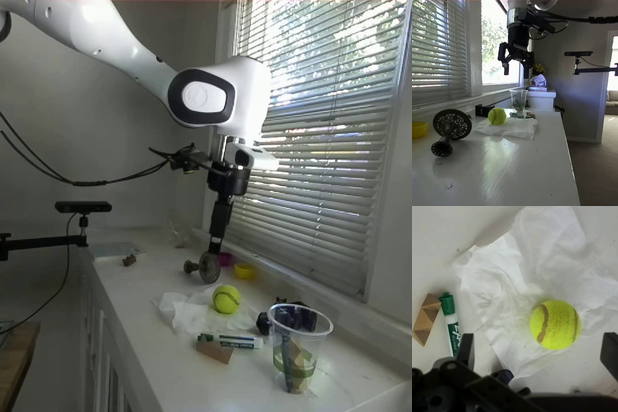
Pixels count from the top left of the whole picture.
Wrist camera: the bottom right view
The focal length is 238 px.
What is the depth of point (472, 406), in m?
0.092
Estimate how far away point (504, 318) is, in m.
0.320
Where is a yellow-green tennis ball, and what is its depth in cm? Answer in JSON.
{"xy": [555, 324], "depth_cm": 27.7}
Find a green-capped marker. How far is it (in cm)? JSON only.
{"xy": [452, 331], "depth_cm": 30.5}
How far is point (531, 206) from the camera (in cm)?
29.2
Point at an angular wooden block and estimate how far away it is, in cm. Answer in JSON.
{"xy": [425, 321], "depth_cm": 29.5}
